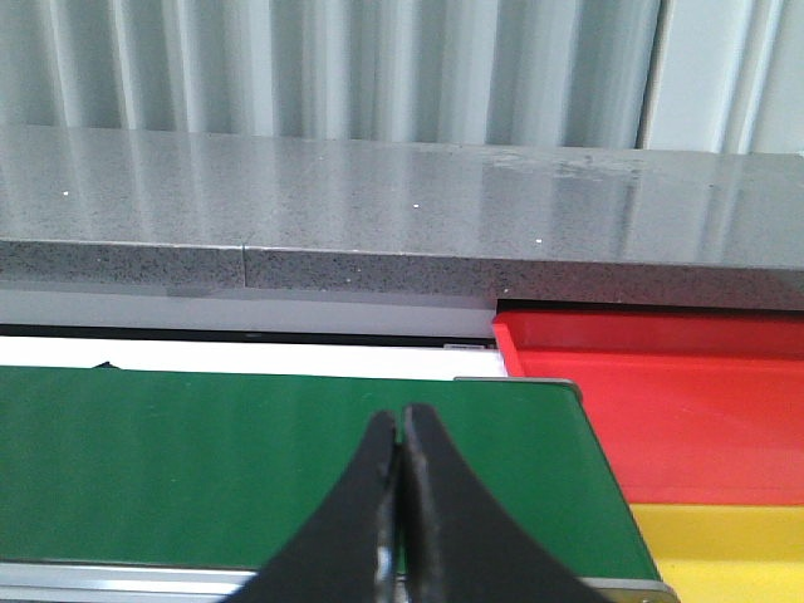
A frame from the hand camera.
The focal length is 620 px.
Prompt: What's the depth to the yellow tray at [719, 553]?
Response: About 13.4 inches.

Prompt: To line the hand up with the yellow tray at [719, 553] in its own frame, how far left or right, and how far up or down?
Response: Shift 6.7 inches to the right and 7.3 inches down.

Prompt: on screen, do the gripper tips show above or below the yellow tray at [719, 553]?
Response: In the picture, the gripper tips are above the yellow tray at [719, 553].

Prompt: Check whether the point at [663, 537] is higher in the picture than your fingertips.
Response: No.

